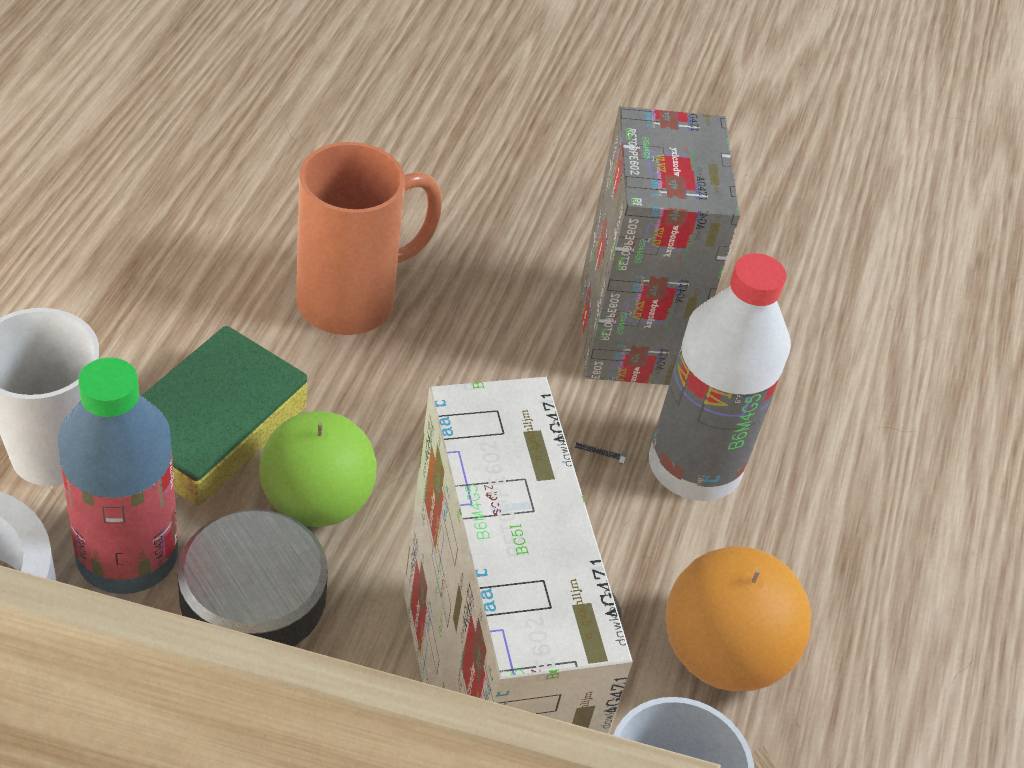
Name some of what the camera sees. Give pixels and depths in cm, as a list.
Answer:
- bolt (603,452): 101.7 cm
- cup (37,368): 94.7 cm

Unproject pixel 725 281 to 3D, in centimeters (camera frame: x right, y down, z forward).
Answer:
(15.7, -7.5, 114.4)

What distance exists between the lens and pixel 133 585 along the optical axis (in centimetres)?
90.5

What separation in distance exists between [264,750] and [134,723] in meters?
0.045

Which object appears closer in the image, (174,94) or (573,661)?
(573,661)

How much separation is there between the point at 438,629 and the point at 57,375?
302 mm

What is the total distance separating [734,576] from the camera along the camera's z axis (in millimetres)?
877

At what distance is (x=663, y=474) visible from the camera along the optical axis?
100.6 centimetres

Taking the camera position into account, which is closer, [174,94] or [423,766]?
[423,766]

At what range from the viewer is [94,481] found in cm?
82.9

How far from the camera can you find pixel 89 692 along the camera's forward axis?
1.660 ft

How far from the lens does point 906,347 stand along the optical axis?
3.682ft

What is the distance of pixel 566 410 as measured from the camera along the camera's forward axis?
3.424 feet

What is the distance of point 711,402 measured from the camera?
36.91 inches

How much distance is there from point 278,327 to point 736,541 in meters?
0.339

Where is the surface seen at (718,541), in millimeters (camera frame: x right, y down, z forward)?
(131, 100, 987)

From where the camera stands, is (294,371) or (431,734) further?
(294,371)

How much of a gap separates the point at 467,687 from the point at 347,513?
0.201 m
